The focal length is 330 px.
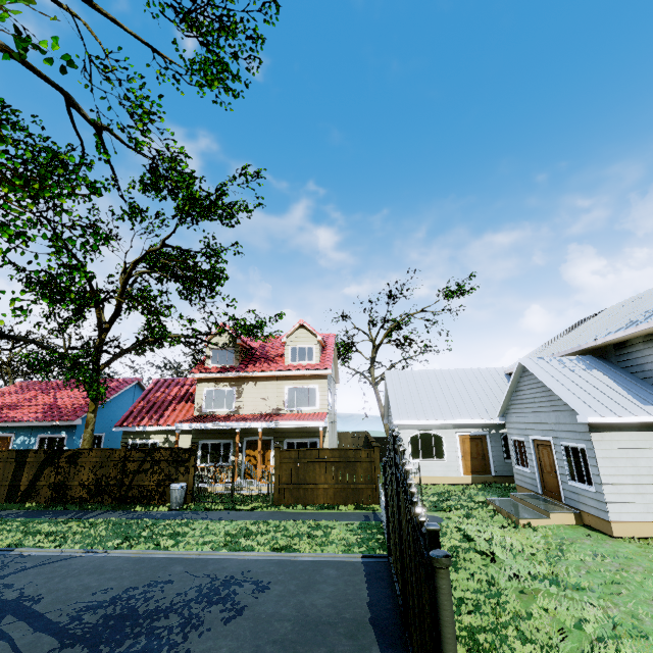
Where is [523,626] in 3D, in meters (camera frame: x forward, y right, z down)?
(5.63, 3.40, 5.18)

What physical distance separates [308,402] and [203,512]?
7.61 meters

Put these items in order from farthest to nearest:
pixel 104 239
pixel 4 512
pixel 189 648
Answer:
pixel 4 512 → pixel 104 239 → pixel 189 648

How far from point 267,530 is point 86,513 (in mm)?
8475

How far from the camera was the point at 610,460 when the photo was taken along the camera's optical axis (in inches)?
393

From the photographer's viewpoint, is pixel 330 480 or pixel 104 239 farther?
pixel 330 480

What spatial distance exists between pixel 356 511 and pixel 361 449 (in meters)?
2.40

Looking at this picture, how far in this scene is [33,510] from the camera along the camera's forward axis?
14234 mm

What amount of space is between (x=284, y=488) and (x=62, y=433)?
16.1 meters

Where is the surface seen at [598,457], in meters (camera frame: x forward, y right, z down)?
(10.05, 8.37, 4.03)

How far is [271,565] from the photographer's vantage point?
869 centimetres

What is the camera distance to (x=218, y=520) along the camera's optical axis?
1233cm

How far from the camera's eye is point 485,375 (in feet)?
69.1

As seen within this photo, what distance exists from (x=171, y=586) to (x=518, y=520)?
420 inches

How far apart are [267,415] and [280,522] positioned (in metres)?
7.01

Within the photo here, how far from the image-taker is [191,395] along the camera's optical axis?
22.3 metres

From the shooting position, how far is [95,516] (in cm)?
1312

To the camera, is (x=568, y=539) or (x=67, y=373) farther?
(x=67, y=373)

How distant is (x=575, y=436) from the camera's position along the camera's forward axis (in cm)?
1091

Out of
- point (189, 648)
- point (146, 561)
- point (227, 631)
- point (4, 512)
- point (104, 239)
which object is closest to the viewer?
point (189, 648)

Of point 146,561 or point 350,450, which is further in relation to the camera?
point 350,450

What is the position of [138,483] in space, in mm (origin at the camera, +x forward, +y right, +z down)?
(14805, -8536, 7102)

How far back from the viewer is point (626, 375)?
1204 centimetres
